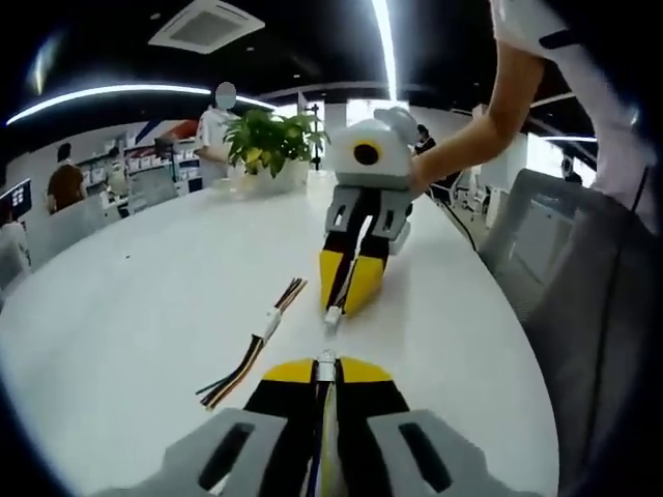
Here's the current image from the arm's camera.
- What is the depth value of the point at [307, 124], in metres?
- It's 0.646 m away.
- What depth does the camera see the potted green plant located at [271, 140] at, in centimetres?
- Estimated at 63.4 cm.
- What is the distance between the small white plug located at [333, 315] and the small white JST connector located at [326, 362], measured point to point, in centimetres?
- My estimate is 5.1 cm.
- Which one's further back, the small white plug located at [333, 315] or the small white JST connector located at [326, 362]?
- The small white plug is further.
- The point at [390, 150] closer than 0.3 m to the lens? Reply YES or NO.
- YES
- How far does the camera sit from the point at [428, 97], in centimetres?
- 359.1 cm from the camera.
